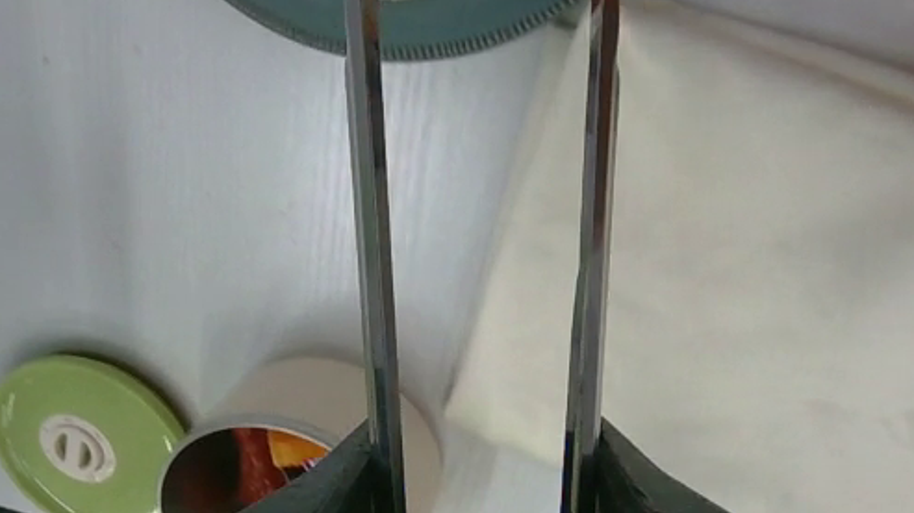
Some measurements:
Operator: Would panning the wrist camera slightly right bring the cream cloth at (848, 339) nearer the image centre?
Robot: Yes.
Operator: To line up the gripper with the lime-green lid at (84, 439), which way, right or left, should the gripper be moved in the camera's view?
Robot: Left.
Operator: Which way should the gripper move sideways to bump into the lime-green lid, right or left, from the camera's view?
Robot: Left.
